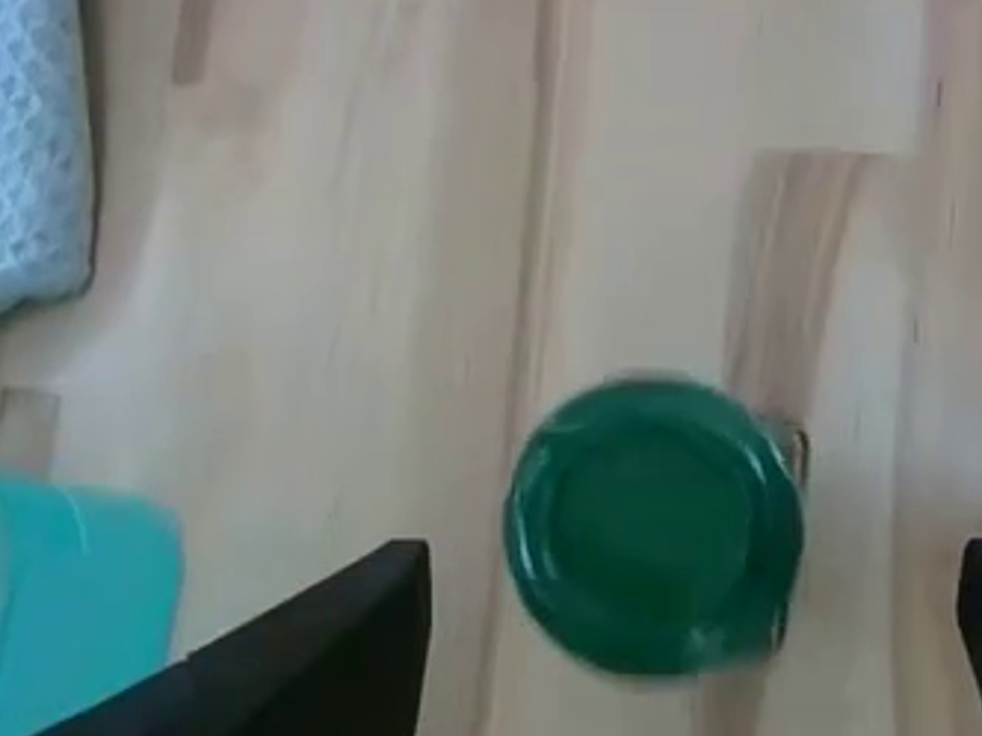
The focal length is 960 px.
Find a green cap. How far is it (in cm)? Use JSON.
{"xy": [652, 527], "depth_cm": 14.1}
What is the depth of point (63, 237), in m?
0.281
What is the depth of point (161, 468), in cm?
28.0
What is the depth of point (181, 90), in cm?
29.2
